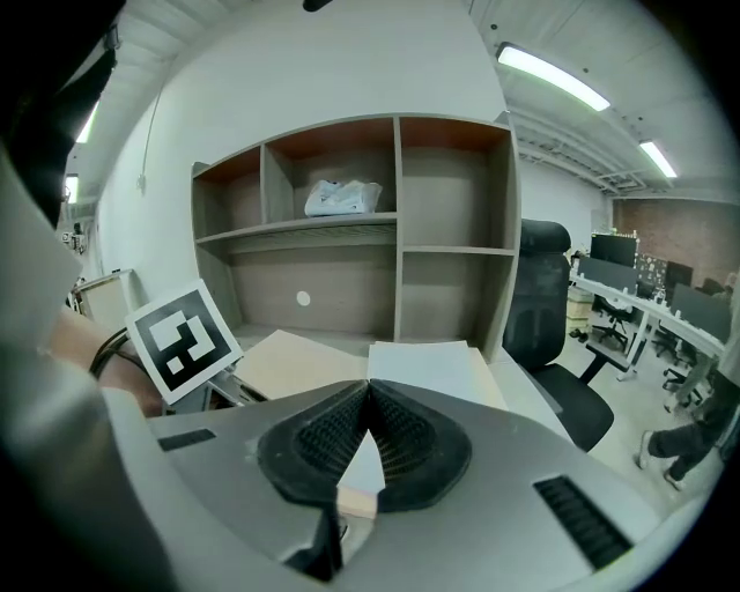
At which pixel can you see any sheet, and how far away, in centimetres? <430, 363>, 33.7 centimeters
